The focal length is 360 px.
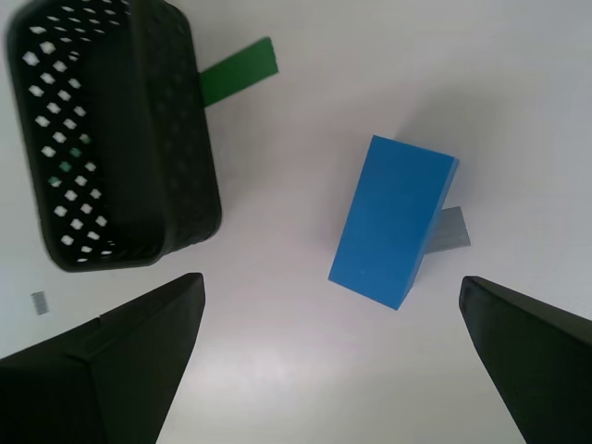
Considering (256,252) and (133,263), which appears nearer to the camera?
(133,263)

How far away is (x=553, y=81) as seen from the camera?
0.587ft

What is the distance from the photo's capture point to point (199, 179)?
249 mm

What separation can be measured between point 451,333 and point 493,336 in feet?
0.450

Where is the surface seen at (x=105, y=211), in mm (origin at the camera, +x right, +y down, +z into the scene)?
(-175, -11, 318)

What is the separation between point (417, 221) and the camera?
177 millimetres

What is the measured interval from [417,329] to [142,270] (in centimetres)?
23.8

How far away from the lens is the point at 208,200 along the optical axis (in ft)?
0.841

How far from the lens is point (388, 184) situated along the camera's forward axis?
18.1cm

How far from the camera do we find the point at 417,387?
22.7cm

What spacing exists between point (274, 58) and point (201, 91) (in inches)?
2.53

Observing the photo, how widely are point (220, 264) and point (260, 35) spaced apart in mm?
167

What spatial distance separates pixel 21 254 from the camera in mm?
399

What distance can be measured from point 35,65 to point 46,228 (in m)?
0.130

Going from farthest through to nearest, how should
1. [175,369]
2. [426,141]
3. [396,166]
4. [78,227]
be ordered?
[78,227] > [426,141] > [396,166] > [175,369]

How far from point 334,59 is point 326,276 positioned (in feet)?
0.456

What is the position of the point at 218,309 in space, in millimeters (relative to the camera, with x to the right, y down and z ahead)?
(-67, 69, 287)

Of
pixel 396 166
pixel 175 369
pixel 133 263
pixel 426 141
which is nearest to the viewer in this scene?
pixel 175 369

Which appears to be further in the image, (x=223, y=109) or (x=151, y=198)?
(x=151, y=198)

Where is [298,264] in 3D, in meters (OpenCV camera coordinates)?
(-0.003, 0.028, 0.251)

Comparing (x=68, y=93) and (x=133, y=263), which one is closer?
(x=133, y=263)

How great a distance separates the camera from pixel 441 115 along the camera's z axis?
202mm

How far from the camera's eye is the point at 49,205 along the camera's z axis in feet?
0.910
